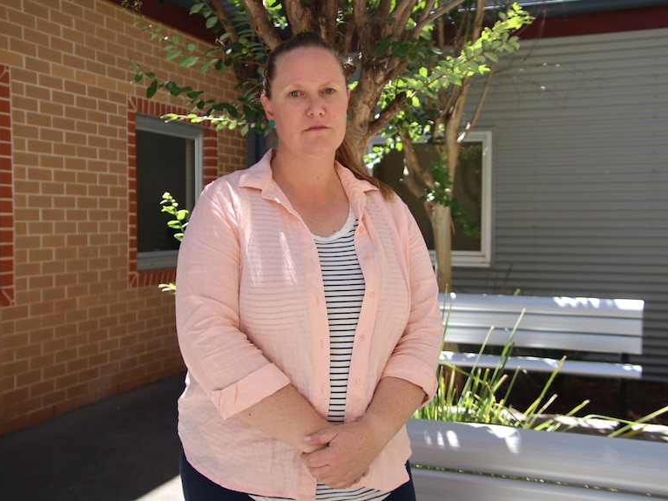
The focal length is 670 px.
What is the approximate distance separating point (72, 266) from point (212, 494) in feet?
13.8

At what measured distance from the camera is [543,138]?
7206 mm

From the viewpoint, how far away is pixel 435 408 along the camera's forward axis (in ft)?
11.7

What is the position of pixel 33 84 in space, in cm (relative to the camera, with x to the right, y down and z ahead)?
(-224, -124, 500)

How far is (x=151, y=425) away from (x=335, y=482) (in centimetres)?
393

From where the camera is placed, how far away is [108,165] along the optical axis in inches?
228

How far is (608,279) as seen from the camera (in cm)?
706

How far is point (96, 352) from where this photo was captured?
5674mm

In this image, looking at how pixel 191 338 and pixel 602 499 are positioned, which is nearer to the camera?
pixel 191 338

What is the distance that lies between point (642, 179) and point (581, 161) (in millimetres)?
624

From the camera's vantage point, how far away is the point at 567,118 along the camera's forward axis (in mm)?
7113

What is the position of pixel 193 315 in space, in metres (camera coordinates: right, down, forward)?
(-0.34, 0.16, 1.61)

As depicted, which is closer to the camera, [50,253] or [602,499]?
[602,499]

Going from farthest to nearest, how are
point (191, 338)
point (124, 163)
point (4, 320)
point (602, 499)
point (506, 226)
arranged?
point (506, 226)
point (124, 163)
point (4, 320)
point (602, 499)
point (191, 338)

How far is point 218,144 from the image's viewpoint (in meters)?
7.12

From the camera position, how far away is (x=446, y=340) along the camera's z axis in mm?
5152

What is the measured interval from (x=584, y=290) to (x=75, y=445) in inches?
204

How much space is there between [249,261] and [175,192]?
17.9ft

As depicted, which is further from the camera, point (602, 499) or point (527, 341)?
point (527, 341)

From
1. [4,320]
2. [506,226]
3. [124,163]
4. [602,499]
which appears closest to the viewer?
[602,499]

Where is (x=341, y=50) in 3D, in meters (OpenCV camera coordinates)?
(0.04, -0.94, 3.14)

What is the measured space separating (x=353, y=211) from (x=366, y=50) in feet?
4.33

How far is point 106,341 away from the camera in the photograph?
228 inches
